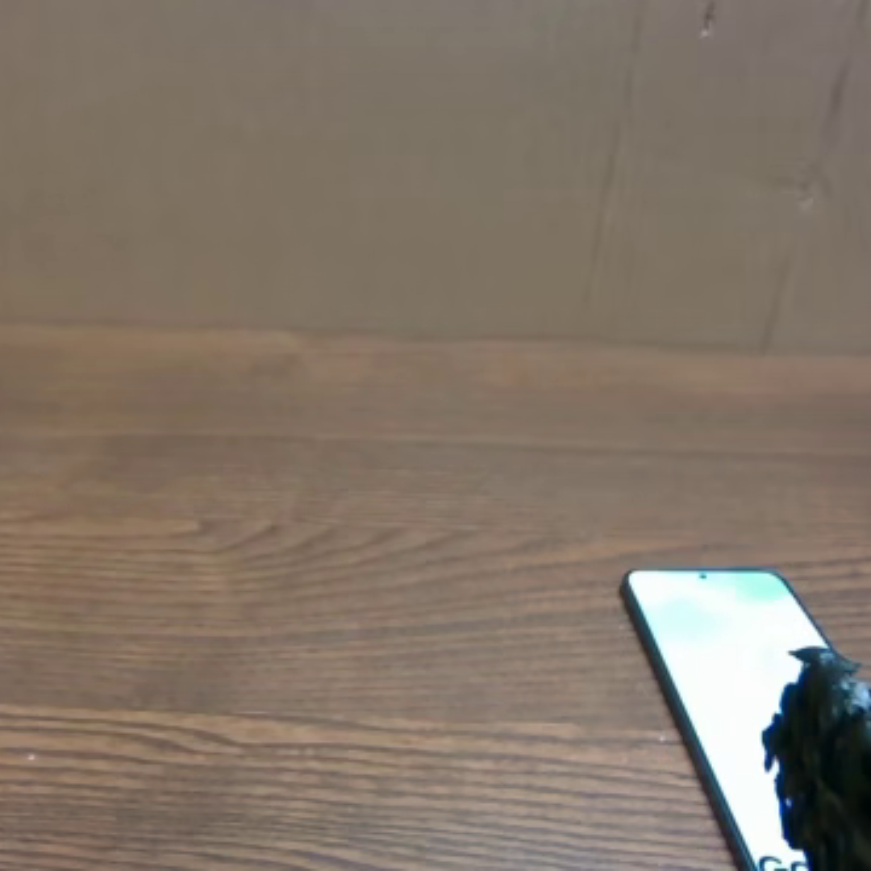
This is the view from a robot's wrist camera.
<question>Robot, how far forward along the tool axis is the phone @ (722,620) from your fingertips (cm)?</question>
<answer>19.9</answer>
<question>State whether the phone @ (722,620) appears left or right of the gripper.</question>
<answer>right</answer>
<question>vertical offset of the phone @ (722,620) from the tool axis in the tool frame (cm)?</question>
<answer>down: 14.8</answer>
